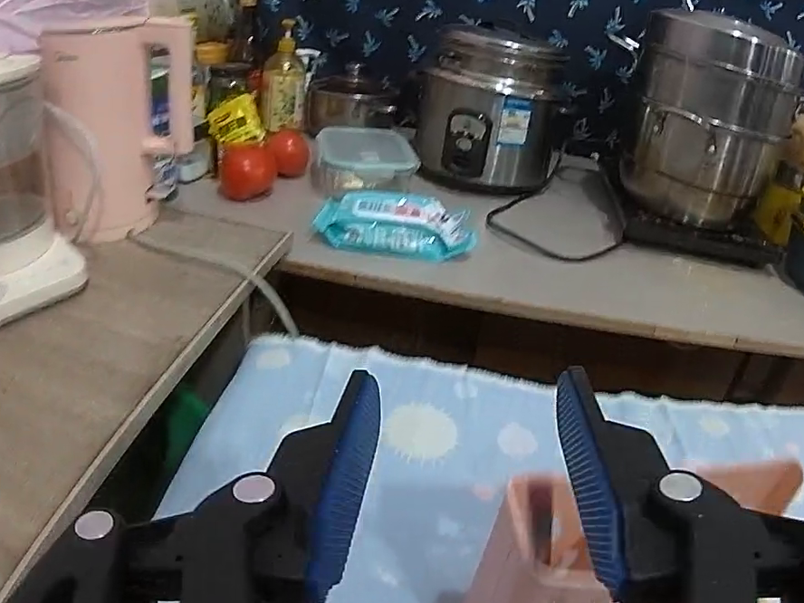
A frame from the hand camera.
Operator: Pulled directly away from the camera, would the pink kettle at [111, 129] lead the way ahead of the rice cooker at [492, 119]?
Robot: no
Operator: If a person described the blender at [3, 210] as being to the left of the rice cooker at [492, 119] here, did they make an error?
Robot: no
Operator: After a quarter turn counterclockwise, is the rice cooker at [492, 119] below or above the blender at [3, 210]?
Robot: above
